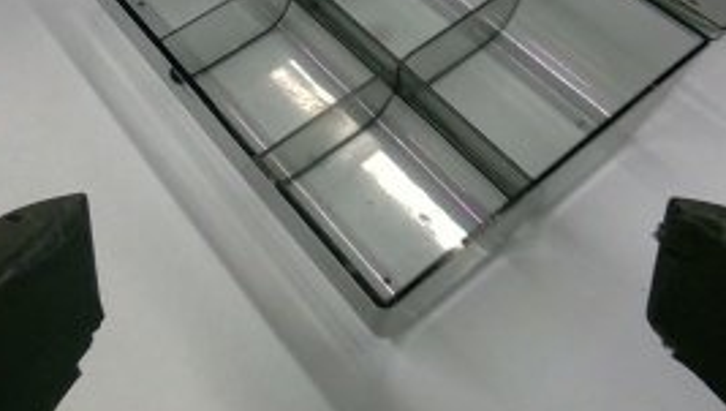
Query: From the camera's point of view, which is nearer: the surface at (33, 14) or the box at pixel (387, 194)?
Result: the box at pixel (387, 194)
